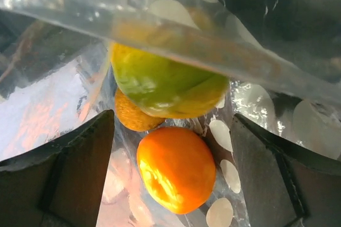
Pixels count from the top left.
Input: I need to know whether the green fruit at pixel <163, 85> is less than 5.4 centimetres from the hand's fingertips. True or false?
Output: true
